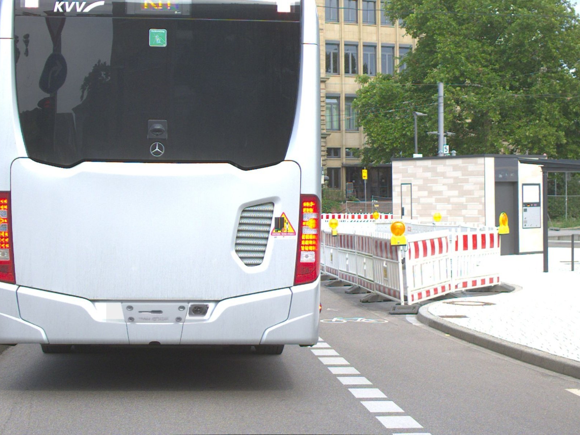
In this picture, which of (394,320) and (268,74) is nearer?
(268,74)

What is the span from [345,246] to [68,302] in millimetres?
15964

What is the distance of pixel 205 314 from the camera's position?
9.17 meters

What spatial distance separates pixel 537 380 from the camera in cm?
1092

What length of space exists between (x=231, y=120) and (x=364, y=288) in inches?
510

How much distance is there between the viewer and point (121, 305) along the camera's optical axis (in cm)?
914

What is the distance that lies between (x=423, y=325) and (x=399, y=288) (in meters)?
2.68

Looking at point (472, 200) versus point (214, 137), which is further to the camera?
point (472, 200)

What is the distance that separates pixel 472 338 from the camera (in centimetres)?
1420

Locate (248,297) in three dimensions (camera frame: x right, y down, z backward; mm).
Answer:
(-308, 590, -9175)

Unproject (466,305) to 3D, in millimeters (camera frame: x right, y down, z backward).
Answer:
(2540, 1264, -17929)

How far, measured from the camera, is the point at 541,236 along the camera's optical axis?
36.3 m

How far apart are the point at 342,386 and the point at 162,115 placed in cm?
284

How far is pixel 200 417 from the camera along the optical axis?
8798mm

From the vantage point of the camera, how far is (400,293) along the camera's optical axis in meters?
18.6

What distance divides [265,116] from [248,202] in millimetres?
644

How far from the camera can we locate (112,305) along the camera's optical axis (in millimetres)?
9134

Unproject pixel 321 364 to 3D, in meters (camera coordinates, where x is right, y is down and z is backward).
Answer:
(0.30, 1.39, -11.83)

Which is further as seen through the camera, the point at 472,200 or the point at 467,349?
the point at 472,200

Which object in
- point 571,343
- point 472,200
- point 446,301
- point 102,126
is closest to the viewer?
point 102,126

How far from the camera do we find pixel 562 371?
11463mm

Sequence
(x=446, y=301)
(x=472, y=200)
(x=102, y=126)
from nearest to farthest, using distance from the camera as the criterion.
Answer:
1. (x=102, y=126)
2. (x=446, y=301)
3. (x=472, y=200)

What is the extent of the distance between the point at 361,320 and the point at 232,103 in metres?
7.72
